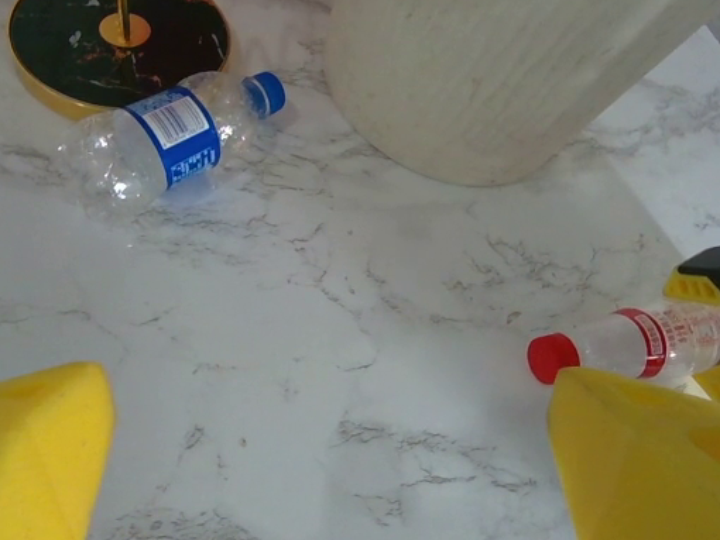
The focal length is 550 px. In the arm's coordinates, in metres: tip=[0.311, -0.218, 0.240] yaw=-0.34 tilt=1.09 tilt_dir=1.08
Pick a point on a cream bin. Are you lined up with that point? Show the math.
Cream bin: pixel (540, 27)
Going straight down, the gripper lands at: (215, 502)
Offset right in the picture ≈ 0.134 m
Offset up in the picture ≈ 0.223 m
Picture right, in the arm's axes = (cos(yaw), sin(yaw)) = (cos(-0.34), sin(-0.34)) = (0.943, -0.333)
Picture up, in the arm's axes = (-sin(yaw), cos(yaw)) = (0.333, 0.943)
Move = offset right × picture right + offset up × picture up = 0.134 × (0.943, -0.333) + 0.223 × (0.333, 0.943) = (0.201, 0.166) m
Target = tip + move = (0.311, -0.218) + (0.201, 0.166) = (0.512, -0.052) m
Distance to move = √(0.201² + 0.166²) = 0.261 m
Lined up (within 0.02 m)? 0.261 ≥ 0.02, so no
